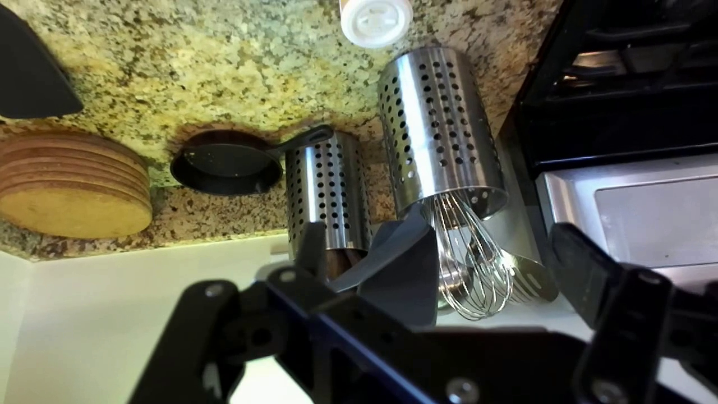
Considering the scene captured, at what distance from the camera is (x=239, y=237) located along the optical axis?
2.178ft

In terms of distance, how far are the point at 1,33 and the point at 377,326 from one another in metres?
0.48

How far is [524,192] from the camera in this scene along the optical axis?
57.7 centimetres

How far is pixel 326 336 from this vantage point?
0.298 feet

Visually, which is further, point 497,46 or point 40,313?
point 40,313

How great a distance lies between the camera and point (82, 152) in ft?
1.71

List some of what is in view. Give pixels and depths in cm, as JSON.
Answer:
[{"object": "whisk", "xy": [476, 264], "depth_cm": 49.7}, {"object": "dark spatula", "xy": [404, 275], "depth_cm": 39.5}]

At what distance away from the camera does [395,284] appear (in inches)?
15.42

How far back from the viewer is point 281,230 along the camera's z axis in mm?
662

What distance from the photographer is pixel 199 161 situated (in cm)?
62.6

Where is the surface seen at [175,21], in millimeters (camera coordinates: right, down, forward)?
(-181, -177, 399)

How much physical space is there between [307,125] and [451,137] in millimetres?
241

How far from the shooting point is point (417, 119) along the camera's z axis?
43.3 cm

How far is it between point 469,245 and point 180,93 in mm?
392

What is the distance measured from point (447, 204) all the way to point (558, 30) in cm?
22.6

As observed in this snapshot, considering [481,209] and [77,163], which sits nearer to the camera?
[481,209]

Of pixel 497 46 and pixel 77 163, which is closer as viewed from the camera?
pixel 497 46

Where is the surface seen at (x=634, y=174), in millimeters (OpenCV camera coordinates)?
(339, -35, 512)
